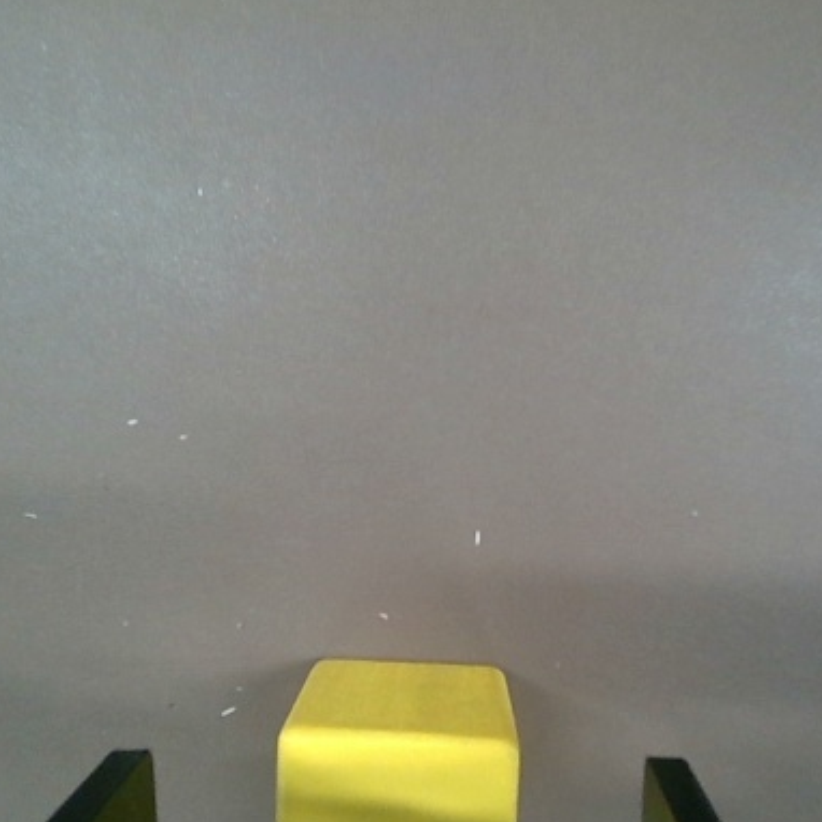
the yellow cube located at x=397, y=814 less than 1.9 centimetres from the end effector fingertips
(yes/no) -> yes
